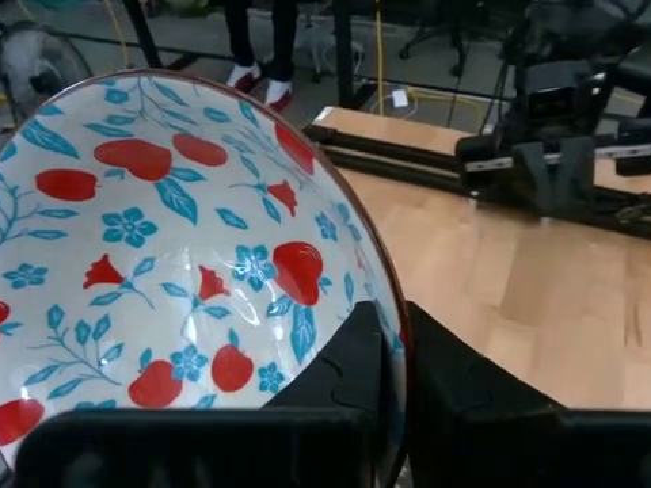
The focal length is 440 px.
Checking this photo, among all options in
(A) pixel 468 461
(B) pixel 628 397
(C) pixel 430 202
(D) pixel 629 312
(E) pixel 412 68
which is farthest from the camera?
(E) pixel 412 68

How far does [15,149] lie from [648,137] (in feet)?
1.604

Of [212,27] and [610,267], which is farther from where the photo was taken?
[212,27]

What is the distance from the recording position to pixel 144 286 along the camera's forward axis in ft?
0.524

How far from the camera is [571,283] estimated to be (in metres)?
0.575

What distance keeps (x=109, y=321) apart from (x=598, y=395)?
19.95 inches

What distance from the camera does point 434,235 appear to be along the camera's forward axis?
66.0 cm

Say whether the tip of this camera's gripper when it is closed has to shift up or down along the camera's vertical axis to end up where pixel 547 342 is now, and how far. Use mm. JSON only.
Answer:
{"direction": "down", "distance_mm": 99}

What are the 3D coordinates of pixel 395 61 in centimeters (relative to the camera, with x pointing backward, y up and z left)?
(-252.4, 105.5, -40.7)

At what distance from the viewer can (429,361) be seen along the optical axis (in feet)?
0.240

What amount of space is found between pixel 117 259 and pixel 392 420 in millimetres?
116

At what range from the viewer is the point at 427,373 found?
70mm

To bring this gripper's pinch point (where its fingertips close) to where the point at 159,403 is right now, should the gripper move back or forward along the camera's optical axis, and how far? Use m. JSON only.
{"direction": "forward", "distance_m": 0.042}

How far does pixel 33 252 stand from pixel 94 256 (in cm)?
1.8

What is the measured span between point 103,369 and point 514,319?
50.4 cm

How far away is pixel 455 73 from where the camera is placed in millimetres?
2379

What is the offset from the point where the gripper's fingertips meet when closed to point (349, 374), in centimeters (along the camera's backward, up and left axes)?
(4.0, -0.1, 1.2)

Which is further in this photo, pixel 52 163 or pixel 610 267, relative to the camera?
pixel 610 267

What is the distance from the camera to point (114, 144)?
139 mm

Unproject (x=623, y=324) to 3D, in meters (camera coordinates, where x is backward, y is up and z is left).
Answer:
(-0.524, -0.101, -0.371)

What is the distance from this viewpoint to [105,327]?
158 mm

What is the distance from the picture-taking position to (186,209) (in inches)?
5.91

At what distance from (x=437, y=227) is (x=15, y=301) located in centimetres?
59.2

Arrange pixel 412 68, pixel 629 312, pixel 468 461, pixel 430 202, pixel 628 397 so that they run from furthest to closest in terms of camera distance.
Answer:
pixel 412 68, pixel 430 202, pixel 629 312, pixel 628 397, pixel 468 461

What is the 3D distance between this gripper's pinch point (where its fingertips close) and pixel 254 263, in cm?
5.6

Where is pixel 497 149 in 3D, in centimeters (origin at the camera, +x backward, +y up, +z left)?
(-46.9, 10.3, -18.7)

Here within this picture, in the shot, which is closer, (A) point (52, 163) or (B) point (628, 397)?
(A) point (52, 163)
